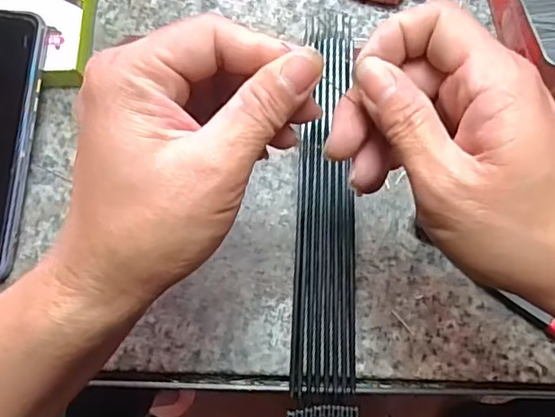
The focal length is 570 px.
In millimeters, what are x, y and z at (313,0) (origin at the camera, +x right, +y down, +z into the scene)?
(25, -143, 383)

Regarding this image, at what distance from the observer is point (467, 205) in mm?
182

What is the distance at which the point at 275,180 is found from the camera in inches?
13.55

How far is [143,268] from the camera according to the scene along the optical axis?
0.612 feet

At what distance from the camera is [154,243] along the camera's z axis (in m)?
0.183

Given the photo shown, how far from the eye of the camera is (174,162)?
7.11 inches

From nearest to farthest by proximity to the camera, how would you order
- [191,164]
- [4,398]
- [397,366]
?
[191,164], [4,398], [397,366]

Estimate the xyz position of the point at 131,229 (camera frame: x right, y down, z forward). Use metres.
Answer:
(-0.045, 0.006, 0.180)

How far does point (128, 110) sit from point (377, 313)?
0.194m

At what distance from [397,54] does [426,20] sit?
0.052 feet

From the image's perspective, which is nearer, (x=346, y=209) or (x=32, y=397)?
(x=32, y=397)

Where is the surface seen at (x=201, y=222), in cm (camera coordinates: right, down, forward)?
(-2.4, 0.4, 18.6)

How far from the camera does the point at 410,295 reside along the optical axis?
322mm

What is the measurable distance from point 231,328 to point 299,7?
0.217 m

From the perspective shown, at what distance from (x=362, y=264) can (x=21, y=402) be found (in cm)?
18.8

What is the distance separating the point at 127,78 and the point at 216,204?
49 mm

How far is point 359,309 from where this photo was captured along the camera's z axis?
320 mm

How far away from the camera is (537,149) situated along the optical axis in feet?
0.585

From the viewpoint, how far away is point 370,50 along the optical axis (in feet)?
0.673

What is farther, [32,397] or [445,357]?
[445,357]

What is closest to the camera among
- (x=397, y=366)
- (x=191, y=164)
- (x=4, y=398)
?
(x=191, y=164)

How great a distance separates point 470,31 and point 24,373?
0.191m

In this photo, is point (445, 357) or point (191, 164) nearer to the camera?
point (191, 164)
